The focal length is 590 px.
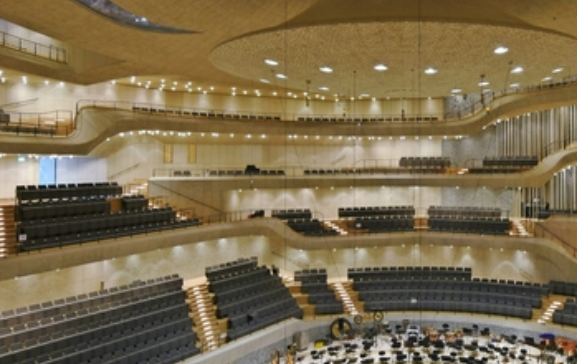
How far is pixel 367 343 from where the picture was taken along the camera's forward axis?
69.8ft

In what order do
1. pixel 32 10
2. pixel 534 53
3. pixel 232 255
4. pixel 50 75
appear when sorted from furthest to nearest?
pixel 232 255 > pixel 50 75 > pixel 32 10 > pixel 534 53

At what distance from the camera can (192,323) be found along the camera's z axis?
69.5 ft

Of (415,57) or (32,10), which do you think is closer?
(415,57)

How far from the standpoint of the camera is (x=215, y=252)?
91.7 ft

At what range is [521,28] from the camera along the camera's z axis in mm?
9295

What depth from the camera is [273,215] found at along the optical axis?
29.5m

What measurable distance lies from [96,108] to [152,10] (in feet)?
34.4

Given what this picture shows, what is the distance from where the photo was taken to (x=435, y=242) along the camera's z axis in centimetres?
2661

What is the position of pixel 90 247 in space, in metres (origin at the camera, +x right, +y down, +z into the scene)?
(-6.09, 2.04, 20.62)

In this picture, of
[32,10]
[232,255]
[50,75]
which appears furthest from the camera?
[232,255]

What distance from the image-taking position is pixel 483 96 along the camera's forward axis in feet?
96.0

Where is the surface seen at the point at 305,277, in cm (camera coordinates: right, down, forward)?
(85, 407, 2599)

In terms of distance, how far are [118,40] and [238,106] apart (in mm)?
15304

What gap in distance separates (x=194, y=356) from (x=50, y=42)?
46.0ft

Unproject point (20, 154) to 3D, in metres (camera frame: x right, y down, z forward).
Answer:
(-9.36, -1.05, 23.65)

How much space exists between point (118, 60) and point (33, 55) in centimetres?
281

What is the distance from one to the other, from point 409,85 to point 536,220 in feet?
43.3

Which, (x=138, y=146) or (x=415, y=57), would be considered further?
(x=138, y=146)

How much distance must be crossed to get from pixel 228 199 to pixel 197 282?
19.7 feet

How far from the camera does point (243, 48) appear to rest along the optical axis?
11445mm

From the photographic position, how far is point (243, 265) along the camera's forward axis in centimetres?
2571

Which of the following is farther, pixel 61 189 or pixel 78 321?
pixel 61 189
